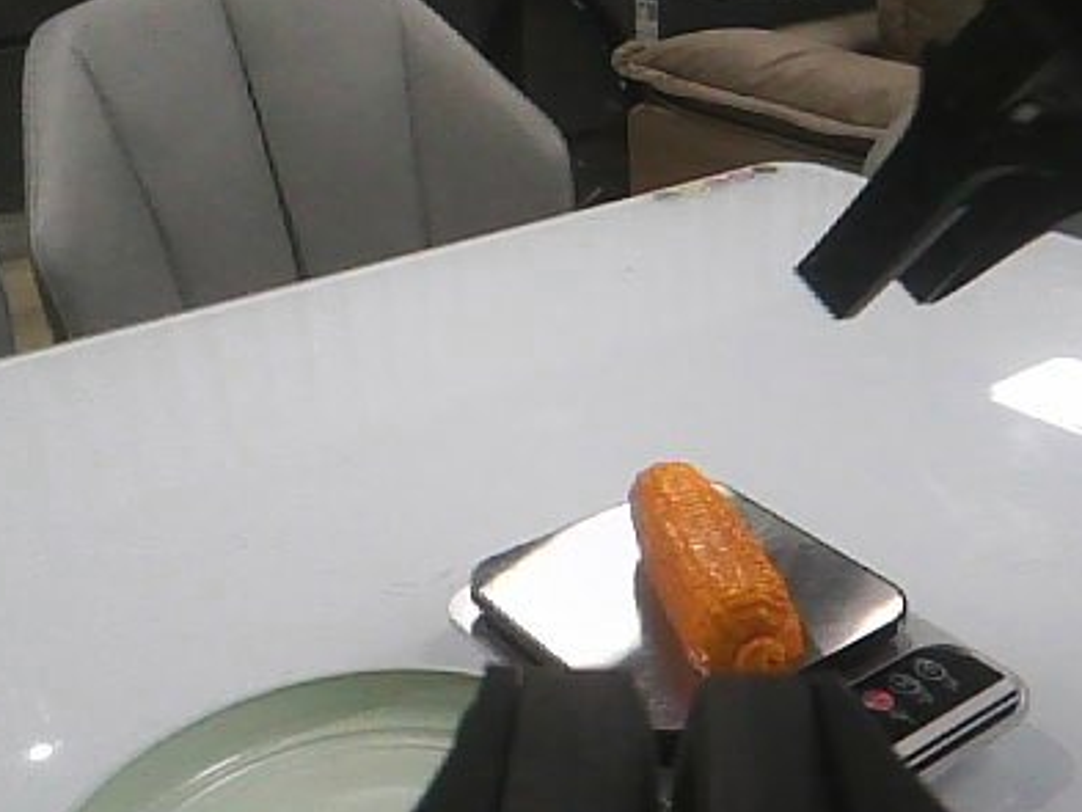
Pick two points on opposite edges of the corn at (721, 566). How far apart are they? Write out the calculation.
Actual size ≈ 4.3 cm
Opposite edges: (658, 598), (761, 546)
Size in the image = √((761 - 658)² + (598 - 546)²) = 115 px
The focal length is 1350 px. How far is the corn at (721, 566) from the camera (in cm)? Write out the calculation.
Depth = focal length · actual size / size in the image = 1350 · 4.3 / 115 = 50.5 cm
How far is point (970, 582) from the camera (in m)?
0.617
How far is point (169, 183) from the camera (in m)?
1.169
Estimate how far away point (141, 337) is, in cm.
87.6
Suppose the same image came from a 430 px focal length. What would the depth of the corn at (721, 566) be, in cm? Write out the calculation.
Depth = focal length · actual size / size in the image = 430 · 4.3 / 115 = 16.1 cm
